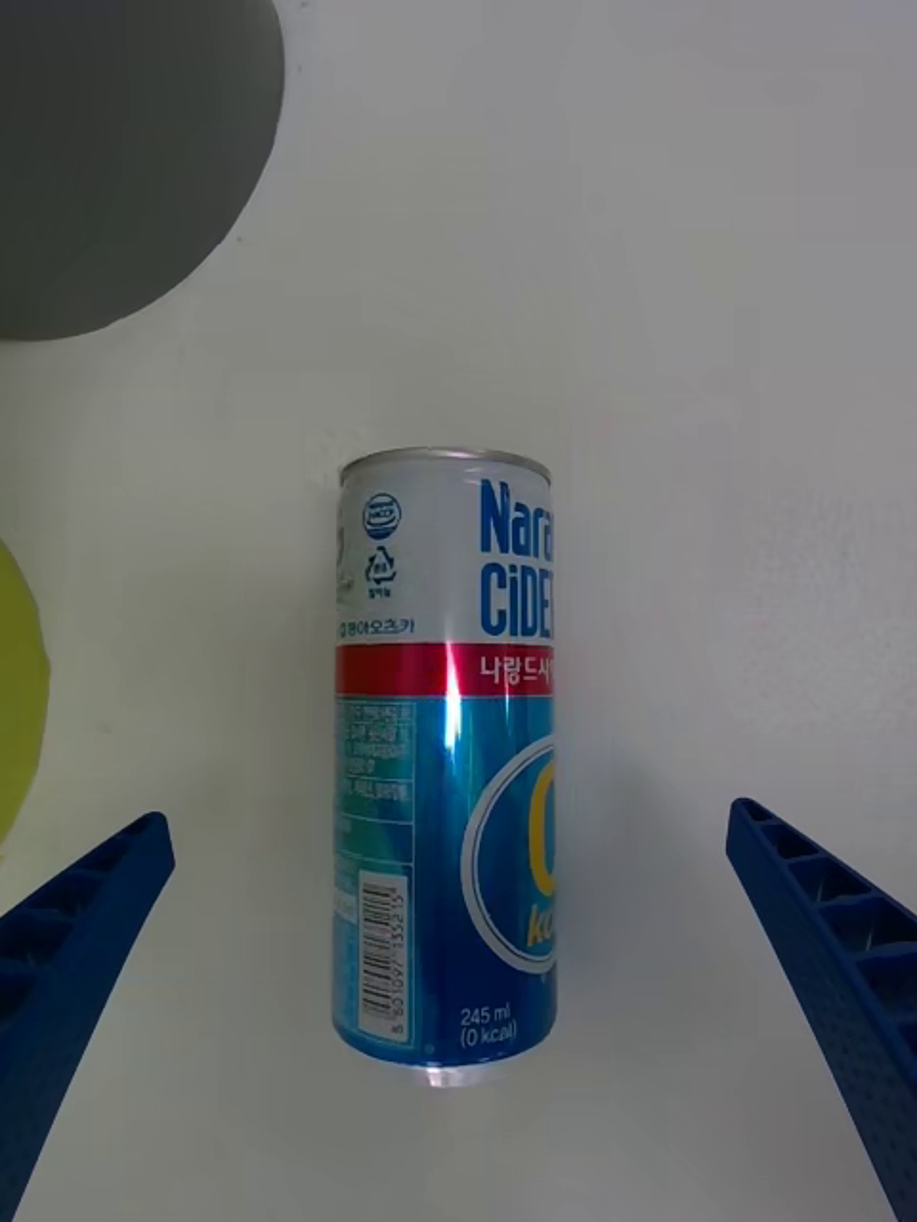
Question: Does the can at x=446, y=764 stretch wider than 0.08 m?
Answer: no

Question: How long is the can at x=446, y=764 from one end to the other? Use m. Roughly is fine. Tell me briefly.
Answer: The longest side of the can at x=446, y=764 is approximately 0.13 m.

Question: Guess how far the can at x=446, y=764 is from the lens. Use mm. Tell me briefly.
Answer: From the viewpoint of this photo, the can at x=446, y=764 is 155 mm away.

